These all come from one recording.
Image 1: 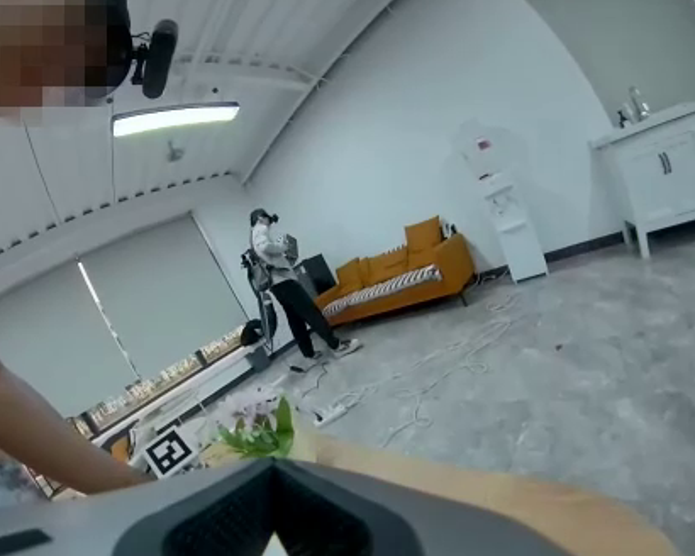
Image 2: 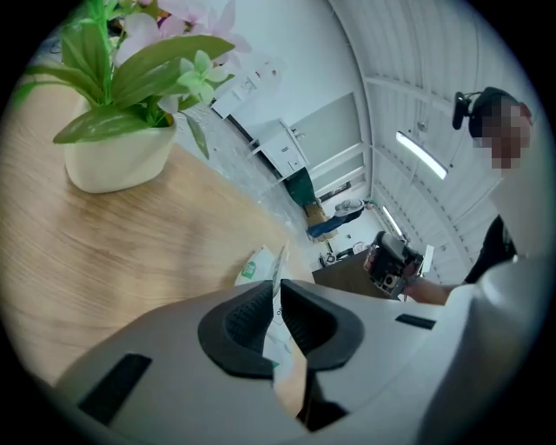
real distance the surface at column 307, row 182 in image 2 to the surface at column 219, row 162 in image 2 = 2.23 metres
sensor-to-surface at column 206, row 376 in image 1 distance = 2.72 metres
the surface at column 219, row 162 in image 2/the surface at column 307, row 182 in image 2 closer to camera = The surface at column 219, row 162 in image 2
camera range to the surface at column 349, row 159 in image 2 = 3.45 metres
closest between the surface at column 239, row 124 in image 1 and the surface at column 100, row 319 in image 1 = The surface at column 100, row 319 in image 1
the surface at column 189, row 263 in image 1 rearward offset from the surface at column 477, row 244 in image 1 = 0.63 metres
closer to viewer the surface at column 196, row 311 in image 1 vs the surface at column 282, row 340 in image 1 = The surface at column 196, row 311 in image 1
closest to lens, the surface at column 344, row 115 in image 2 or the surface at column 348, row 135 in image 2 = The surface at column 344, row 115 in image 2
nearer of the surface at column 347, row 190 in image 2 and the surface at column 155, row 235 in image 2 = The surface at column 155, row 235 in image 2
